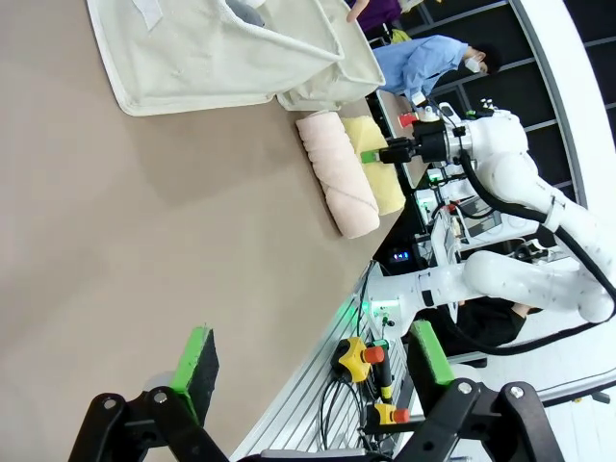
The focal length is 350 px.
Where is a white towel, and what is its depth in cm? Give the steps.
Pixel: (349, 197)
Opposite edges: (315, 114), (364, 234)
Size in the image = √((364 − 315)² + (234 − 114)²) = 130 px
Real size ≈ 21.1 cm
Distance = focal length × real size ÷ size in the image = 350 × 21.1 ÷ 130 = 56.8 cm
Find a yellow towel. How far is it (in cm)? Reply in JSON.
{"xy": [364, 134], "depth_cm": 67.8}
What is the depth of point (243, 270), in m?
0.363
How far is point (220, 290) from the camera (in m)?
0.328
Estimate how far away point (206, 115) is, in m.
0.371
